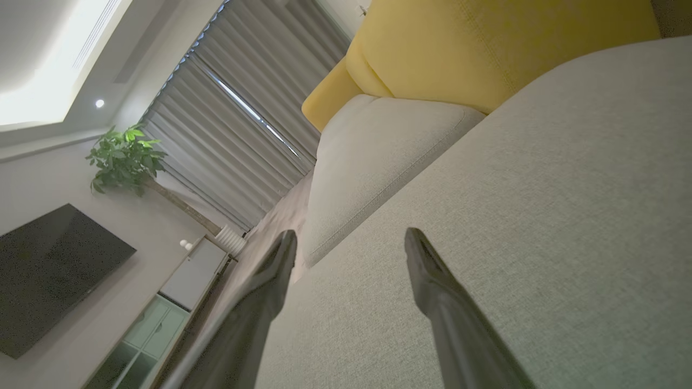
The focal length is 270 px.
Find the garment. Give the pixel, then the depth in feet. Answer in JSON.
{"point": null, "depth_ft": null}
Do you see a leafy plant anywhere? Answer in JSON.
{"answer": true}
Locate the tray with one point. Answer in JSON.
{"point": null}
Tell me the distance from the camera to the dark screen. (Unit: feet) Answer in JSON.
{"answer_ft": 6.2}
